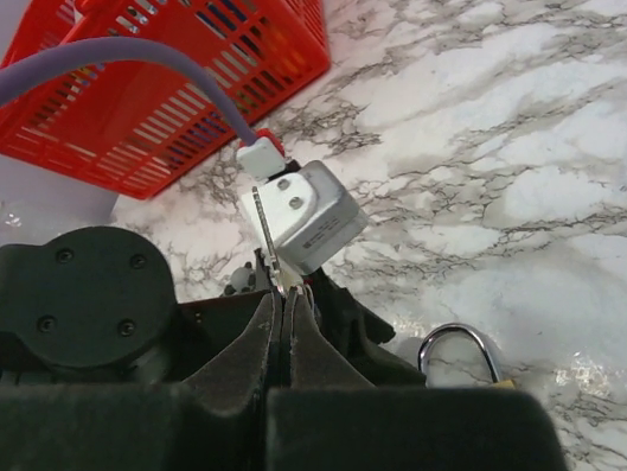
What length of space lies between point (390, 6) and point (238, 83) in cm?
19.5

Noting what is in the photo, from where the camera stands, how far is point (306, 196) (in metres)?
0.201

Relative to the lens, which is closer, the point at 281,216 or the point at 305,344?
the point at 305,344

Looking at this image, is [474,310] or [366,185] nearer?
[474,310]

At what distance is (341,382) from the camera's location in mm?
80

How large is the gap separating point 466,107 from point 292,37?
0.214 m

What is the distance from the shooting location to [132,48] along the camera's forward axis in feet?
0.505

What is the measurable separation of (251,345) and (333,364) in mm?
20

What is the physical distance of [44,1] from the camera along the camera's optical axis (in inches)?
28.20

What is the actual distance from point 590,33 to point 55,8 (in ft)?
2.459

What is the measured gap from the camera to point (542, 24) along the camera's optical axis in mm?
389

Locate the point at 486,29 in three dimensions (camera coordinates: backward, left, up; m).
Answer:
(-0.426, -0.158, 0.188)

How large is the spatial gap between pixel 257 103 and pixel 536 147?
0.350 m

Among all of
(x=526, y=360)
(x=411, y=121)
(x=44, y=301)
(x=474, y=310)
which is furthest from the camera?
(x=411, y=121)

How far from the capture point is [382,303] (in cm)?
38.1

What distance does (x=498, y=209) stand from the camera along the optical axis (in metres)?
0.348

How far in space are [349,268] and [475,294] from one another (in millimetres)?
121

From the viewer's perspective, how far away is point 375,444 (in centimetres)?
3.1

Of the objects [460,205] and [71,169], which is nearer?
[460,205]

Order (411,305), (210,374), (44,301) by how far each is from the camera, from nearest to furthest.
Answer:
1. (210,374)
2. (44,301)
3. (411,305)

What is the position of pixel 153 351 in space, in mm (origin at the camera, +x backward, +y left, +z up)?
(-168, 58, -42)

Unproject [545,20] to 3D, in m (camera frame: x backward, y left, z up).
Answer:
(-0.388, -0.192, 0.177)

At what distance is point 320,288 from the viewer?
0.237 m
